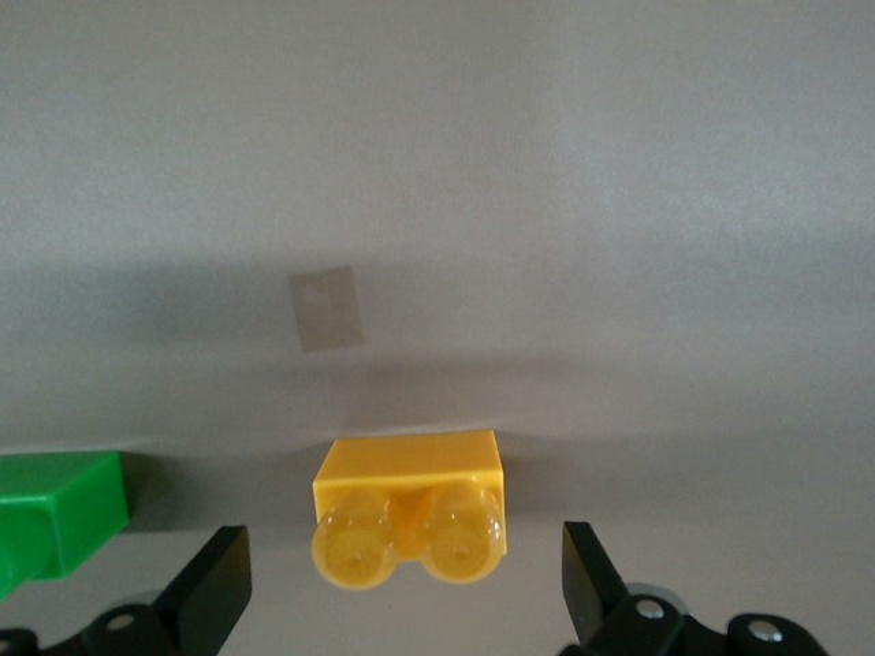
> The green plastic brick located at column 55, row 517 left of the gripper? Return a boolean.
true
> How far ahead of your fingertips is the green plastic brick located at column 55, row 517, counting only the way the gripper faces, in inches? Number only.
0.4
